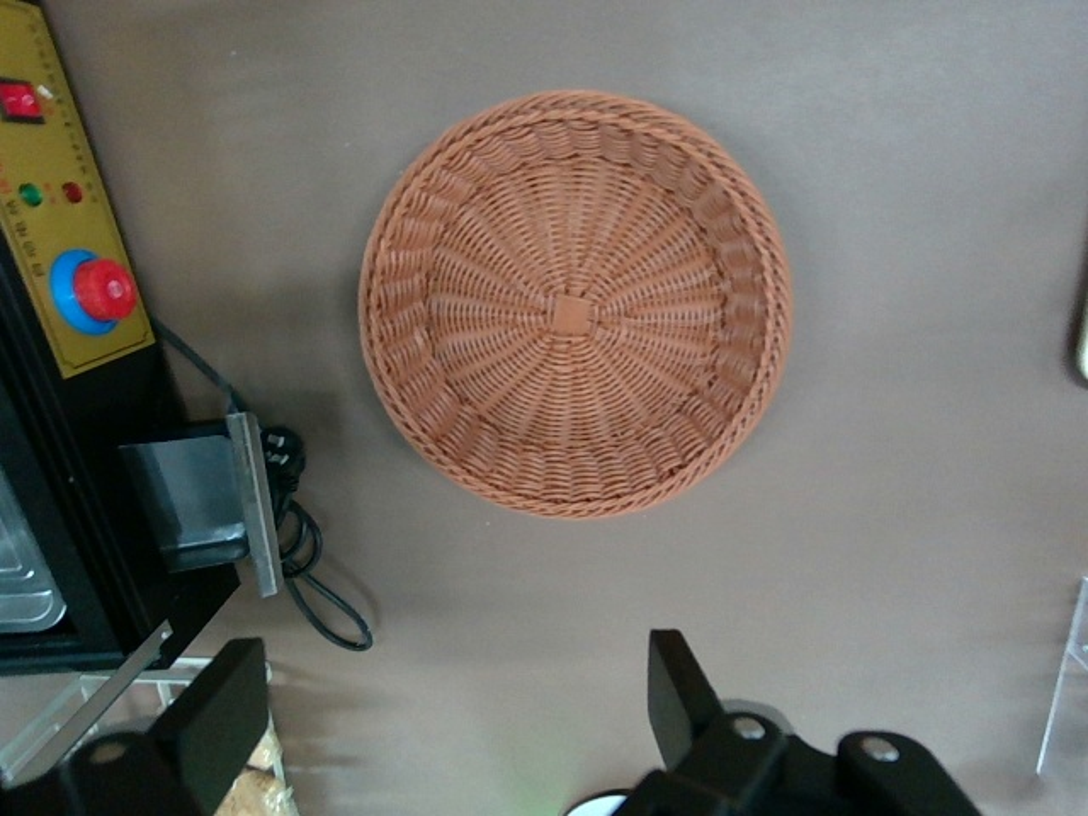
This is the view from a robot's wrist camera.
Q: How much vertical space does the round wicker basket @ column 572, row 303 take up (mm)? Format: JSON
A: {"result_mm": 59}
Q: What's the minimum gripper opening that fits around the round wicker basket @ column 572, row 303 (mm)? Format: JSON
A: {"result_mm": 287}
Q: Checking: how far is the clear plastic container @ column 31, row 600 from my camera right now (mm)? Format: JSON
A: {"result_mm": 494}
